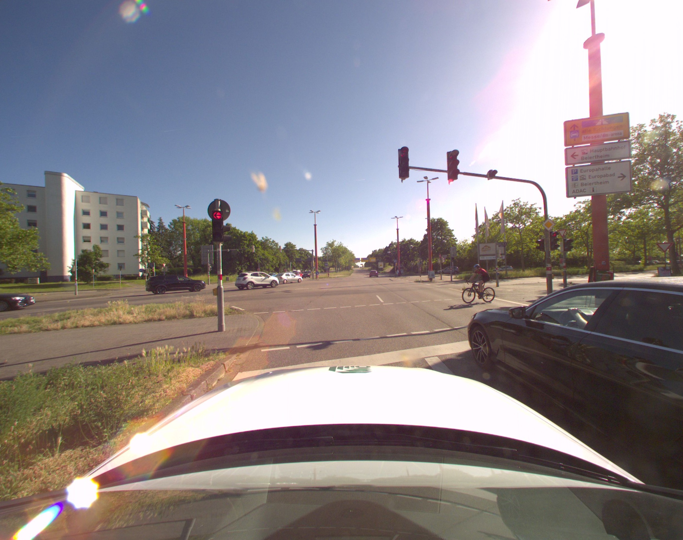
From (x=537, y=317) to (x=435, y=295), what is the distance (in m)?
12.2

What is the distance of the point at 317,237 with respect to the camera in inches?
1908

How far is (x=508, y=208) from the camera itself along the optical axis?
3690cm

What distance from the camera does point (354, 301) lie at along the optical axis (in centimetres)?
1273

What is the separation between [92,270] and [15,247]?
8601 mm

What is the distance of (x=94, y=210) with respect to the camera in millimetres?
53450

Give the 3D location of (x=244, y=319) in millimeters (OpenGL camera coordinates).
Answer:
(-3391, -1687, -8537)

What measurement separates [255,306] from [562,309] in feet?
36.5

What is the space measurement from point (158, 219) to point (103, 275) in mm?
31686

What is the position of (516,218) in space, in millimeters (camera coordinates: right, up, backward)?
(23295, 6717, -35016)

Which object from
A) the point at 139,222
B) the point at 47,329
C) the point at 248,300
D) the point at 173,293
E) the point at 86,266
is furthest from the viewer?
the point at 139,222

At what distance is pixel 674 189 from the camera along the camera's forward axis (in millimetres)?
20168

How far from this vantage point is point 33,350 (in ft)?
18.3

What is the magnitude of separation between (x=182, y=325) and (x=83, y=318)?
3.79m

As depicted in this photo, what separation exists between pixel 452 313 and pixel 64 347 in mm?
10393

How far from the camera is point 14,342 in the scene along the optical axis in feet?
20.8

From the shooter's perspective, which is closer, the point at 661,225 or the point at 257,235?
the point at 661,225

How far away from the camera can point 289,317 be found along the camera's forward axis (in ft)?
28.6

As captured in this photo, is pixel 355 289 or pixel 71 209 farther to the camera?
pixel 71 209

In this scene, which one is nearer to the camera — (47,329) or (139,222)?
(47,329)

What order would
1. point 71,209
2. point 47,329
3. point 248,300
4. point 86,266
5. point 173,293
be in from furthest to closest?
point 71,209 > point 86,266 > point 173,293 > point 248,300 > point 47,329

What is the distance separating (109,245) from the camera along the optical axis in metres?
54.5

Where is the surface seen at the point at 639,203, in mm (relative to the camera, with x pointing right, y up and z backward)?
(25478, 5587, -22220)
